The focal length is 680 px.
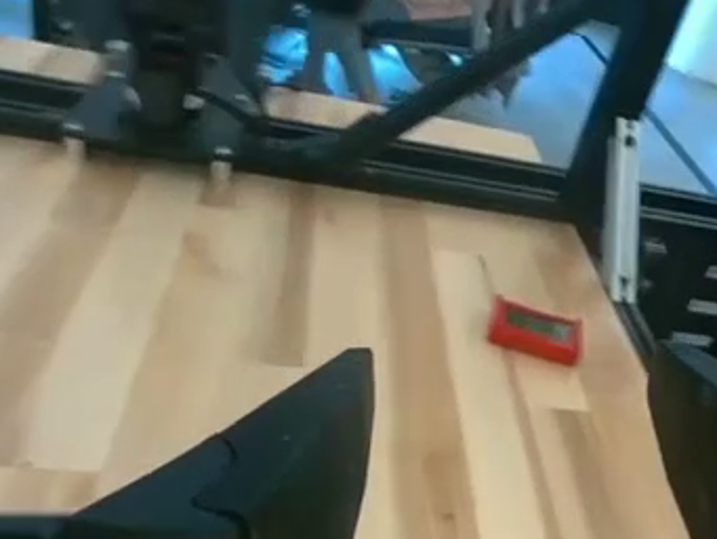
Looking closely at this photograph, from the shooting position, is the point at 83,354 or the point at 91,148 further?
the point at 91,148

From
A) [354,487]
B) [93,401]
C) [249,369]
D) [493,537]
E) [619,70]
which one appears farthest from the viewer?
[619,70]

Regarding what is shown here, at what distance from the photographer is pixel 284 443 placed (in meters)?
0.074

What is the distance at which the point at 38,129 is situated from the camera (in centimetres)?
55.3

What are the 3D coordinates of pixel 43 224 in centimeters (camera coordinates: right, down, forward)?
(-20.1, -3.0, 47.3)

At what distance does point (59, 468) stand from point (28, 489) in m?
0.015

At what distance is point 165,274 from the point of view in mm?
452

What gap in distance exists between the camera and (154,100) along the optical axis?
0.543 metres

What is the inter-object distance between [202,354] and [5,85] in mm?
337

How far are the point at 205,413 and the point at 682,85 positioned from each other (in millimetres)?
3995

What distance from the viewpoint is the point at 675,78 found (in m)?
3.708

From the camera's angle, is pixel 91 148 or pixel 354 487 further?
pixel 91 148

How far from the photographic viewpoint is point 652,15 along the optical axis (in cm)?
48.6

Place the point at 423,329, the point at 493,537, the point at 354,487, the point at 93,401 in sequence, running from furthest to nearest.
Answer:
the point at 423,329 > the point at 93,401 > the point at 493,537 > the point at 354,487

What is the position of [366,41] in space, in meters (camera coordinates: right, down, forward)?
(0.032, -0.720, 2.149)

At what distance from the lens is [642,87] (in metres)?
0.520

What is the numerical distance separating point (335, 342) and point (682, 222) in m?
0.370

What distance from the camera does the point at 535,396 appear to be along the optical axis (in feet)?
1.363

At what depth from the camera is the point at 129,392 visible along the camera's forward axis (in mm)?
372

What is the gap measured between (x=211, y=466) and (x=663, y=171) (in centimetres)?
295.7

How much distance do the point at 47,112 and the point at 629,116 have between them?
1.518 ft

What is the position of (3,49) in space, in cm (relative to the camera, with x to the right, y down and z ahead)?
(-32.2, -20.2, 66.9)

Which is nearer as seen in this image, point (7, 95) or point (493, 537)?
point (493, 537)
